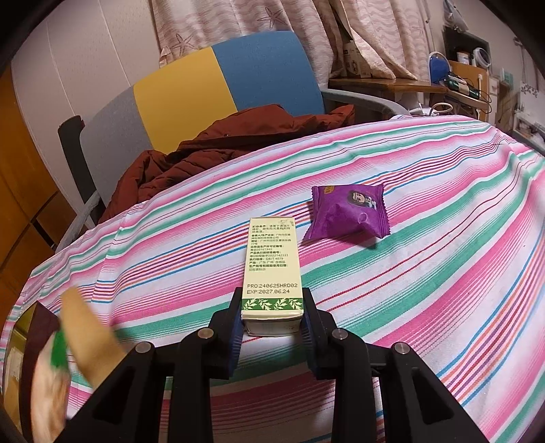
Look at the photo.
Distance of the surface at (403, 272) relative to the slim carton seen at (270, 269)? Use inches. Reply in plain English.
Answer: Estimated: 3.5 inches.
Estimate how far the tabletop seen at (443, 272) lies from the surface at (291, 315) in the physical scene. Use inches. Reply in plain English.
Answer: 4.4 inches or so.
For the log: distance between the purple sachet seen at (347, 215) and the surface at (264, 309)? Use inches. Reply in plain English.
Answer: About 3.4 inches, straight-line.
